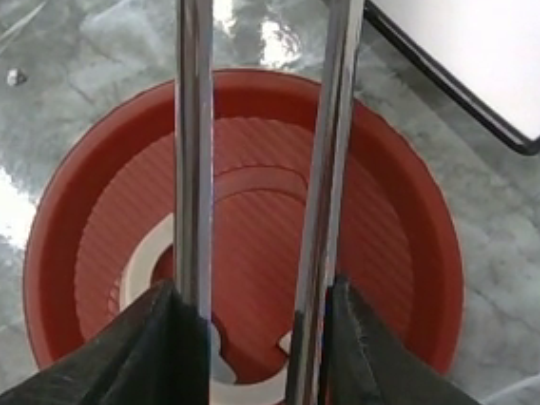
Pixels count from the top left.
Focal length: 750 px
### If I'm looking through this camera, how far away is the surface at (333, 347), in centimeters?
approx. 10.6 cm

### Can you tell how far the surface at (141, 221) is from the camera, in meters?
approx. 0.200 m

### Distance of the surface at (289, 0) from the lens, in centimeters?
approx. 20.8 cm

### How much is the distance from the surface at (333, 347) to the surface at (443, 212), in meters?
approx. 0.093 m

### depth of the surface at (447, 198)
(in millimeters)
approx. 208 mm

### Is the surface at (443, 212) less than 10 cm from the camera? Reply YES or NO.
NO

